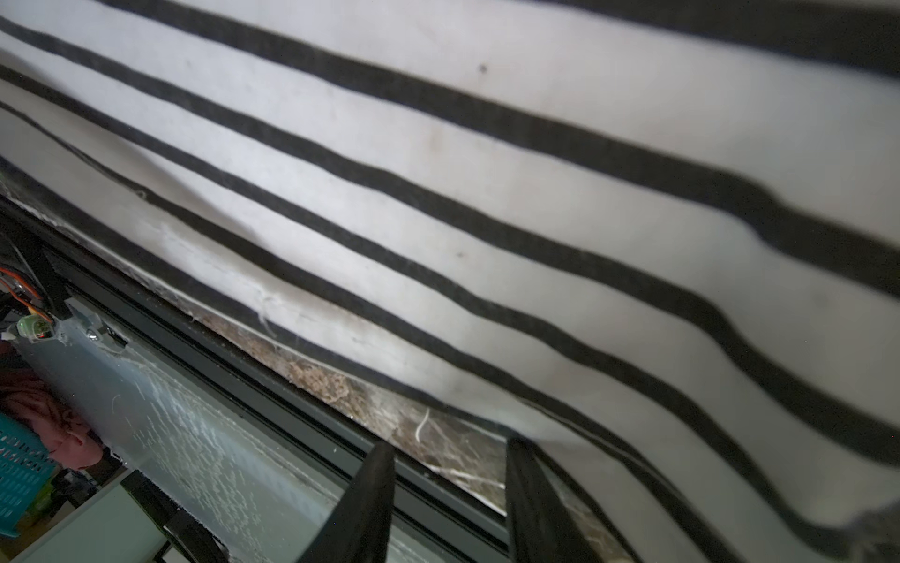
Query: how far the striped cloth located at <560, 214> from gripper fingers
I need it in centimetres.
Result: around 7.4 cm
